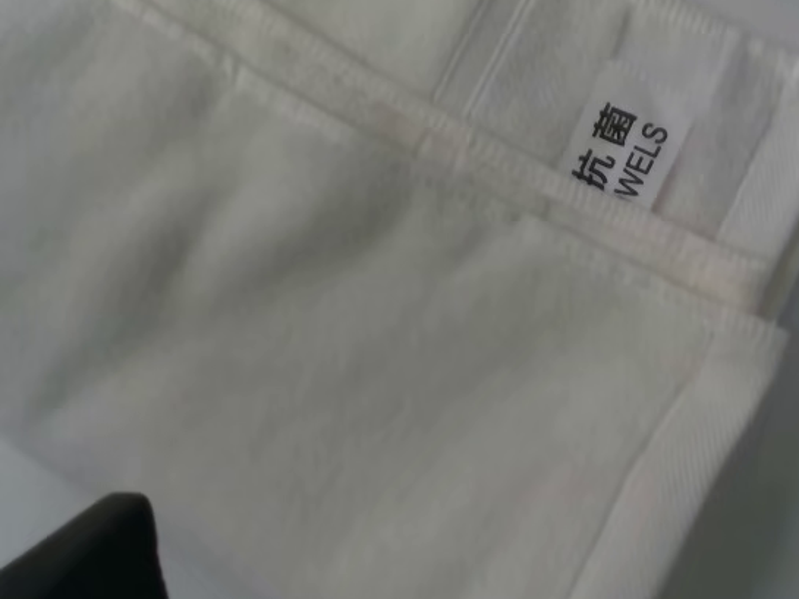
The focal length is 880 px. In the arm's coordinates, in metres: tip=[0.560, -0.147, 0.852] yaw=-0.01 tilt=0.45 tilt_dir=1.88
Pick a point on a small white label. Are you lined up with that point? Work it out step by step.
Small white label: at (623, 151)
Spot straight below the gripper: (553, 424)
Gap right in the image ≈ 0.020 m
Gap up in the image ≈ 0.077 m
Image right, in the arm's axes = (cos(yaw), sin(yaw)) = (cos(-0.01), sin(-0.01)) = (1.000, -0.010)
Image up, in the arm's axes = (-sin(yaw), cos(yaw)) = (0.010, 1.000)
Move = gap right × image right + gap up × image up = 0.020 × (1.000, -0.010) + 0.077 × (0.010, 1.000) = (0.021, 0.077) m
New position = tip + move = (0.560, -0.147) + (0.021, 0.077) = (0.581, -0.070) m
Length of the move = √(0.021² + 0.077²) = 0.080 m
Lined up (within 0.02 m)? 0.080 ≥ 0.02, so no
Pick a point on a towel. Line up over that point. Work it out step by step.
Towel: at (339, 350)
Spot straight below the gripper: (553, 424)
Gap right in the image ≈ -0.062 m
Gap up in the image ≈ 0.020 m
Image right, in the arm's axes = (cos(yaw), sin(yaw)) = (cos(-0.01), sin(-0.01)) = (1.000, -0.010)
Image up, in the arm's axes = (-sin(yaw), cos(yaw)) = (0.010, 1.000)
Move = gap right × image right + gap up × image up = -0.062 × (1.000, -0.010) + 0.020 × (0.010, 1.000) = (-0.062, 0.021) m
New position = tip + move = (0.560, -0.147) + (-0.062, 0.021) = (0.498, -0.126) m
Length of the move = √((-0.062)² + 0.021²) = 0.065 m
Lined up already (within 0.02 m)? 0.065 ≥ 0.02, so no
